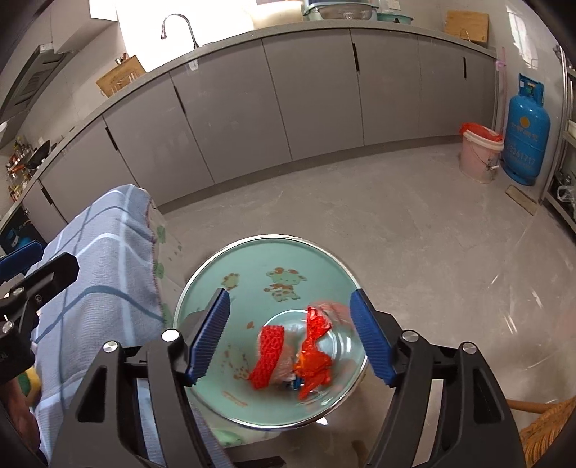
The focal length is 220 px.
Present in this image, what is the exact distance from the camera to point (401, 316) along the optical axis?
545 mm

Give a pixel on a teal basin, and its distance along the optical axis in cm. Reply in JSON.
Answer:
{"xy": [251, 266], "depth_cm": 30.1}

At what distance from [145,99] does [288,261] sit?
1025 mm

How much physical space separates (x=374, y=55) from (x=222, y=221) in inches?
43.69

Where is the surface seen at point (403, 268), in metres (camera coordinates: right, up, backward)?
(0.371, -0.102, -0.649)

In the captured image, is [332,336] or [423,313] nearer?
[332,336]

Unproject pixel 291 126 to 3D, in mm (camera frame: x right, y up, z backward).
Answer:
(12, 524, -972)

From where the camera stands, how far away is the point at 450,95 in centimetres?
86.4

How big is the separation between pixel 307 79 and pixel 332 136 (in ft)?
1.07

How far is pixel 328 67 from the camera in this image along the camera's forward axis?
77.8cm

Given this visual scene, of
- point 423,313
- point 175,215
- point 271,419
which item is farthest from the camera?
point 175,215

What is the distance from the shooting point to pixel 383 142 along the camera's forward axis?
1.09 metres

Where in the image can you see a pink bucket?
(481,154)

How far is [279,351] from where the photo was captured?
1.024ft

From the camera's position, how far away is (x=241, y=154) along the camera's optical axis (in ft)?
3.38

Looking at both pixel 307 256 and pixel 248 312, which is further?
pixel 248 312

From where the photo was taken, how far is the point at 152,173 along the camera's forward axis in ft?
3.24

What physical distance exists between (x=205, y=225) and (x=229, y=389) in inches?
35.46

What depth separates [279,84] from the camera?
2.679 feet
